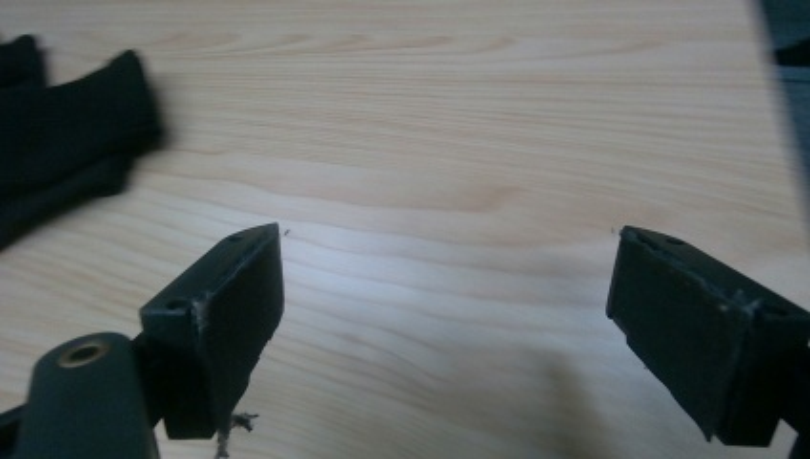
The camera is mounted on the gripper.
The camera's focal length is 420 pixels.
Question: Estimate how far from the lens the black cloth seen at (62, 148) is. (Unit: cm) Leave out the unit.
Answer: 19.7

